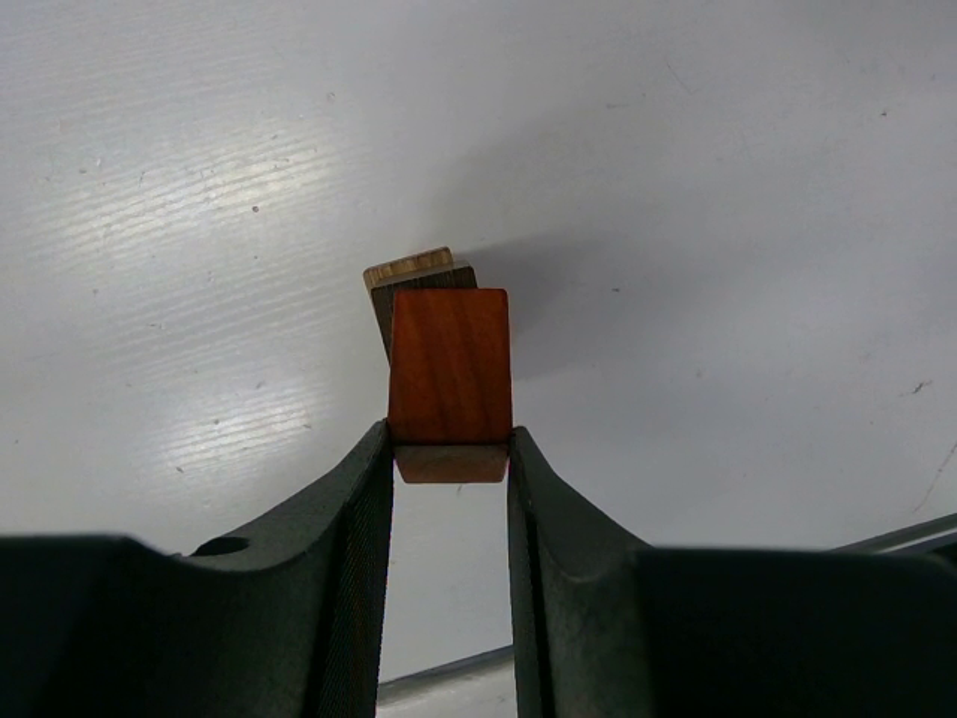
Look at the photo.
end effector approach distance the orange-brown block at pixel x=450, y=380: 14 mm
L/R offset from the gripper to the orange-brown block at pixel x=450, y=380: left 1 mm
